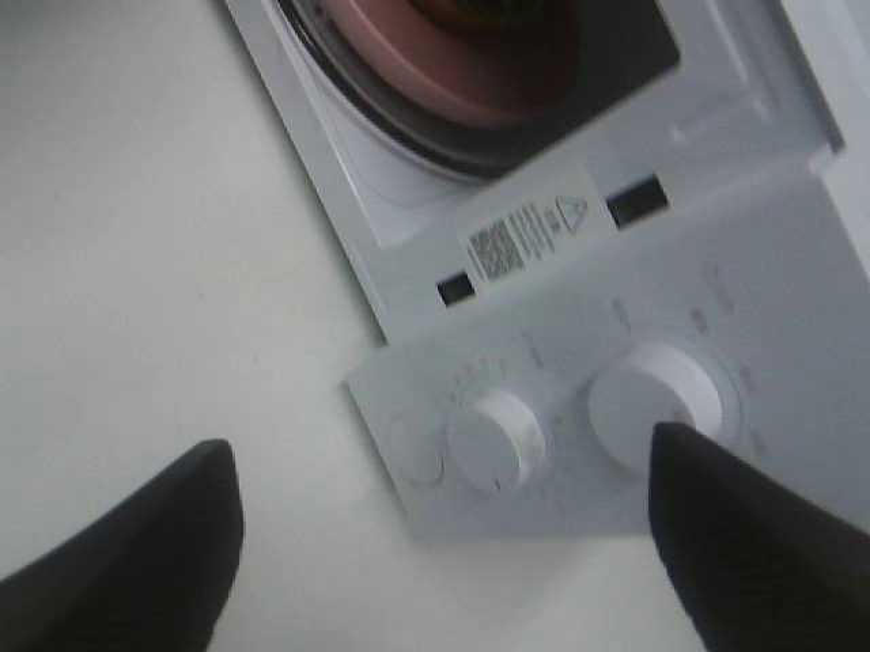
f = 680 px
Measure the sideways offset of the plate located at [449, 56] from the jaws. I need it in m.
0.014 meters to the right

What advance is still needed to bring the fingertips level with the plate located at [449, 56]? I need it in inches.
Roughly 11.7 inches

